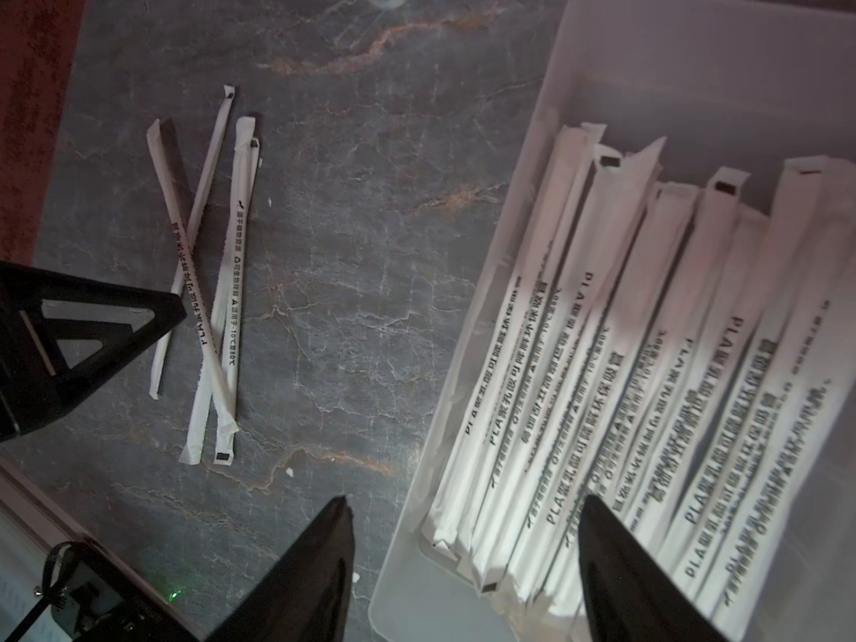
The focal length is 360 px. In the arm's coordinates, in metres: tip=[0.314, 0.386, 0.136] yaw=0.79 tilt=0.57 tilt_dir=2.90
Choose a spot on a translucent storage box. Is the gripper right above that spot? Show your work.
Translucent storage box: at (730, 94)
Spot straight below the gripper: (525, 416)
Error right in the picture ≈ 0.100 m
Error up in the picture ≈ 0.156 m
Picture right, in the arm's axes = (cos(yaw), sin(yaw)) = (cos(0.79), sin(0.79)) = (0.704, 0.710)
Picture up, in the arm's axes = (-sin(yaw), cos(yaw)) = (-0.710, 0.704)
Move = error right · picture right + error up · picture up = 0.100 · (0.704, 0.710) + 0.156 · (-0.710, 0.704) = (-0.040, 0.181) m
Target = tip + move = (0.314, 0.386) + (-0.040, 0.181) = (0.274, 0.567) m
Distance to move = √((-0.040)² + 0.181²) = 0.185 m
Lined up (within 0.02 m)? 0.185 ≥ 0.02, so no
